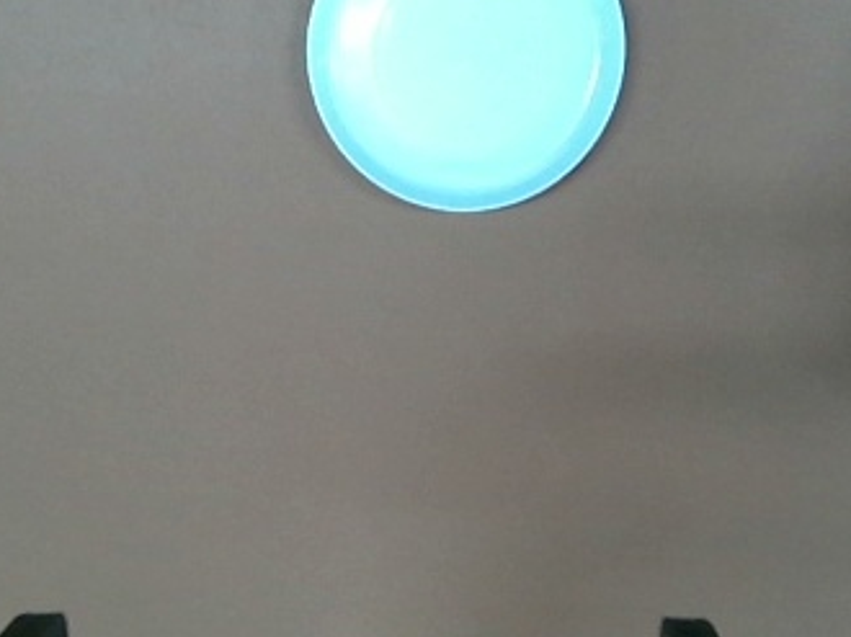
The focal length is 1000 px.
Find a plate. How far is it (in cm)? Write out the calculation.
Position in the image: (465, 21)
Endpoints: (308, 49), (622, 49)
Size in pixels = 622 - 308 = 314 px
Real size ≈ 18.4 cm
Distance = focal length * real size / size in pixels = 1000 * 18.4 / 314 = 58.6 cm
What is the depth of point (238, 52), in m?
0.606
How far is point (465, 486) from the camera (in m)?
0.655
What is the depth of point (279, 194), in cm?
62.2
